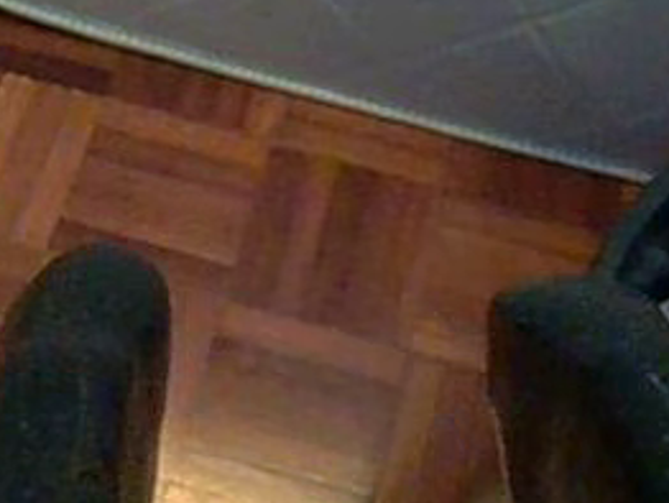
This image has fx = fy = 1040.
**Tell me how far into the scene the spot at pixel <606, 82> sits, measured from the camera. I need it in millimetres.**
641 millimetres

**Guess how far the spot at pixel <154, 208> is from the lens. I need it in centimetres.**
67.6 centimetres

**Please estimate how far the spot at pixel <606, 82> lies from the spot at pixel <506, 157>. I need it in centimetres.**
10.3 centimetres

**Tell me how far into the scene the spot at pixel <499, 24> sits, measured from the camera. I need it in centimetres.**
61.6 centimetres

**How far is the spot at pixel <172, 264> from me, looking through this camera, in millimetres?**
662 millimetres

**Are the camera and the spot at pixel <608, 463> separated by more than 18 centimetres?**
no

